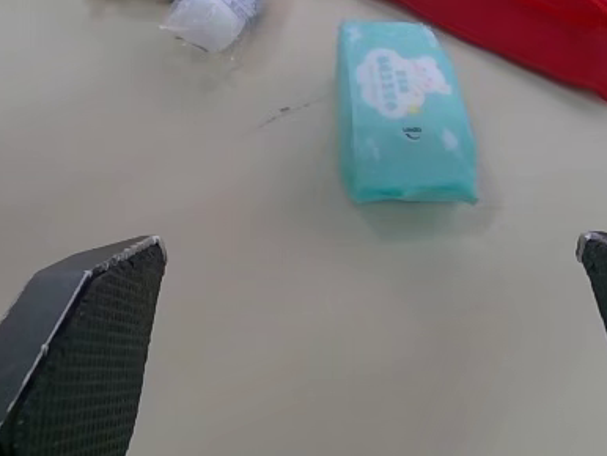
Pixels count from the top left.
What's the depth to the teal packet near (406, 137)?
A. 0.114 m
B. 0.207 m
C. 0.063 m
D. 0.035 m
Answer: B.
Set the gripper width for the teal packet near (406, 137): how wide is it?
A. 0.025 m
B. 0.044 m
Answer: B.
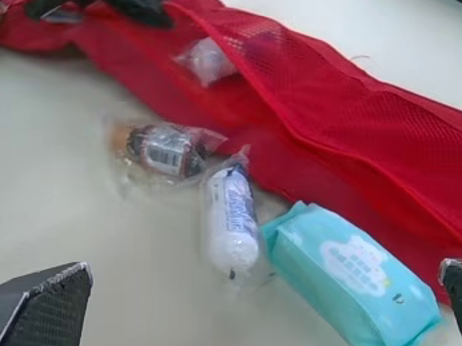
What's the depth to the blue-green pack near (351, 281)?
A. 0.259 m
B. 0.424 m
C. 0.158 m
Answer: A.
Set the gripper width for the blue-green pack near (351, 281): how wide is it?
A. 0.048 m
B. 0.100 m
Answer: A.
